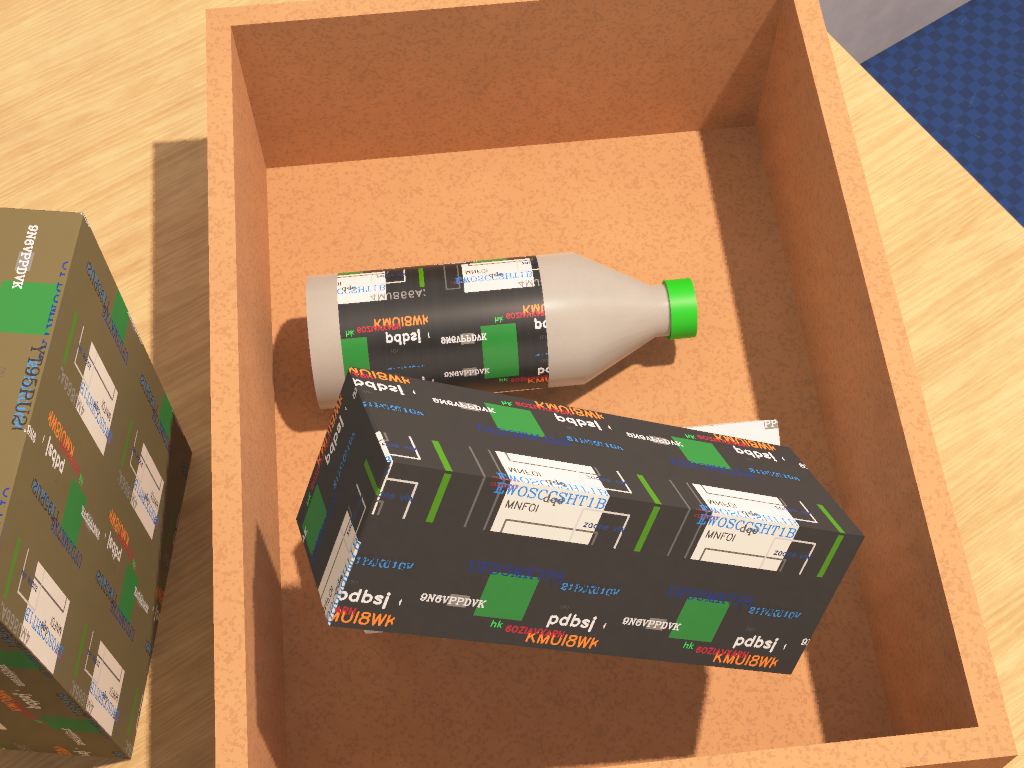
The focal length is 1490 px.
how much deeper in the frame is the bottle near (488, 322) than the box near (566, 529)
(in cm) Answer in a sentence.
Depth difference is 18.7 cm.
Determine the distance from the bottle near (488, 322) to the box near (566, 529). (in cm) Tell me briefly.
Looks like 20.6 cm.
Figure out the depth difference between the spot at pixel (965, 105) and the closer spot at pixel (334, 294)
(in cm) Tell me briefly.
Something like 127.5 cm.
